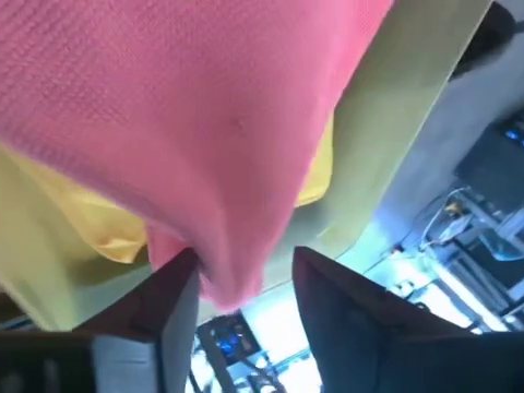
How far does the camera sit from the yellow towel near (x=97, y=223)? Round it.
Answer: approximately 7 inches
Looking at the image, does the yellow towel near (x=97, y=223) sit to the right of the end effector? Return a boolean.
Answer: false
